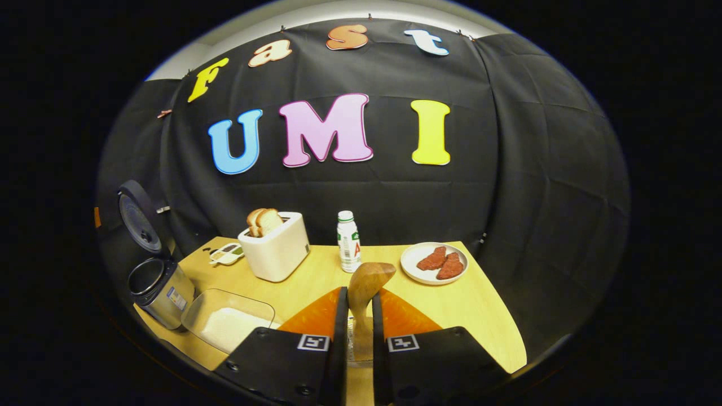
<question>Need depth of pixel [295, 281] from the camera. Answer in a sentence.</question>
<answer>Along the camera's viewing axis, pixel [295, 281] is 469 mm out.</answer>
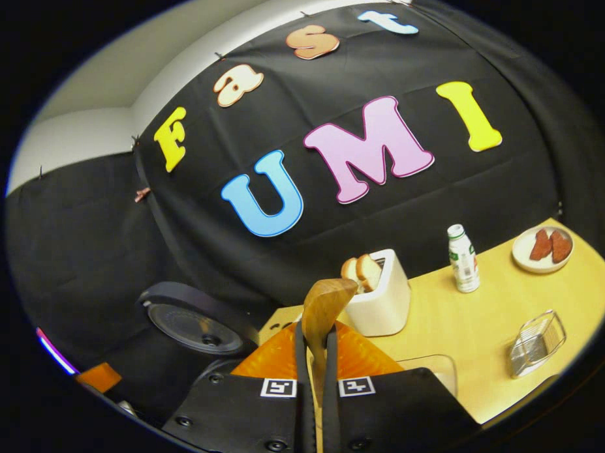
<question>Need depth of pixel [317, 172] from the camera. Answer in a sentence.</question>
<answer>Along the camera's viewing axis, pixel [317, 172] is 665 mm out.</answer>
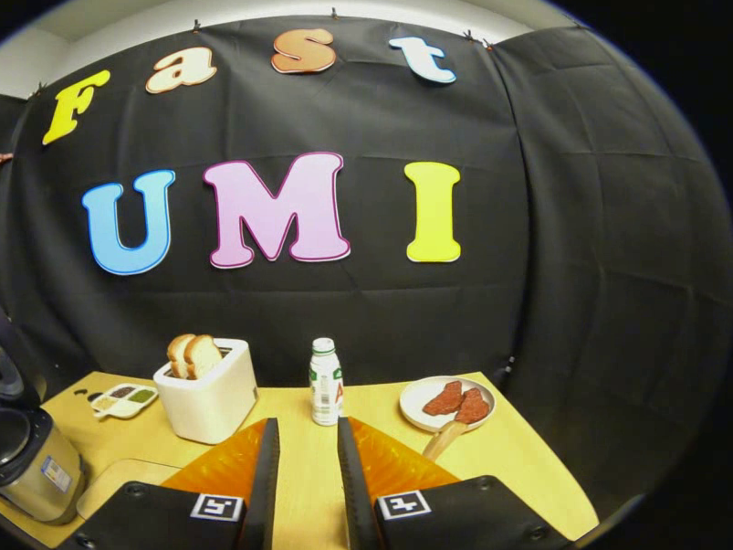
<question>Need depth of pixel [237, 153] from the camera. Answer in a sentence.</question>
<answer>Along the camera's viewing axis, pixel [237, 153] is 621 mm out.</answer>
